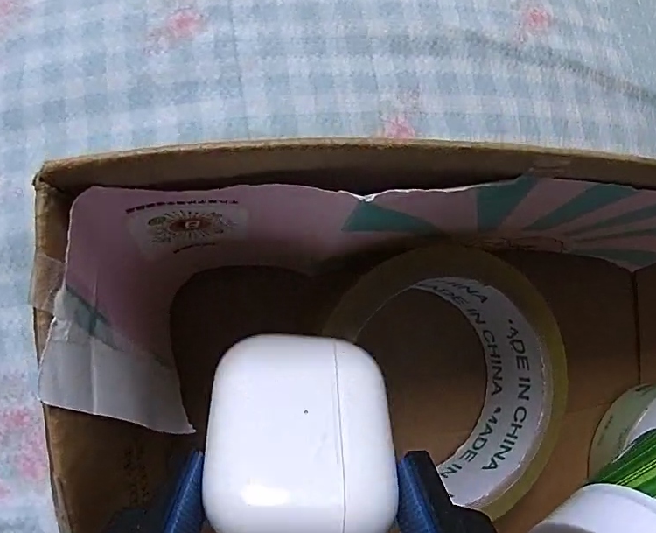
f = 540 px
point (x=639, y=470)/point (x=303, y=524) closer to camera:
point (x=303, y=524)
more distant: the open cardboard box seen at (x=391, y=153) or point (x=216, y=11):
point (x=216, y=11)
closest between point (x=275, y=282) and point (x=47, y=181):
point (x=47, y=181)
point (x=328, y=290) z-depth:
0.191 m
